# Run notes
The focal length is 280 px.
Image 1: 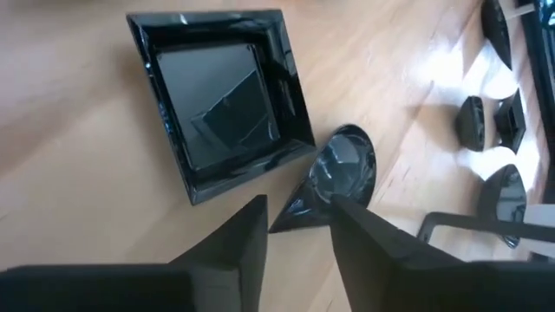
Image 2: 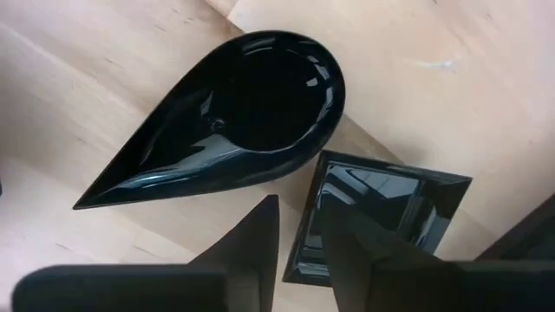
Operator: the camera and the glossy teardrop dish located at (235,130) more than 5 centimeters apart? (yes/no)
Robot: Yes
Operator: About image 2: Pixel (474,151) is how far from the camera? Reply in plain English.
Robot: 12.1 centimeters.
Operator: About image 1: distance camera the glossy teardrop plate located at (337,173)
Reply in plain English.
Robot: Looks like 14.0 centimeters.
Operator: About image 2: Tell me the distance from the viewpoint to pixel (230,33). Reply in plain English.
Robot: The depth is 9.7 centimeters.
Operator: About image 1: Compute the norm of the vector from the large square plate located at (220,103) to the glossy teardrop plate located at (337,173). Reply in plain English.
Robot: 6.6 centimeters
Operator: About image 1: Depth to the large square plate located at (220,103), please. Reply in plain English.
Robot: Its depth is about 11.3 centimeters.
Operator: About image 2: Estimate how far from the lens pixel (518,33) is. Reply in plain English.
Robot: That's 10.3 centimeters.
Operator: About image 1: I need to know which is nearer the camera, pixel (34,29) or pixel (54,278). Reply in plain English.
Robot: It looks like pixel (54,278) is nearer.
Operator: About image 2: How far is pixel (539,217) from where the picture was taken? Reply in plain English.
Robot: Estimated at 13.4 centimeters.
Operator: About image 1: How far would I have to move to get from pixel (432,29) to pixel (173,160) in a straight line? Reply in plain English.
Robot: The distance is about 24.5 centimeters.
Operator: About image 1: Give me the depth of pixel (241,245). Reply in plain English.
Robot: 6.4 centimeters.
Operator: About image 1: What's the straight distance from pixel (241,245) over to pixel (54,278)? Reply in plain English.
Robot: roughly 3.6 centimeters
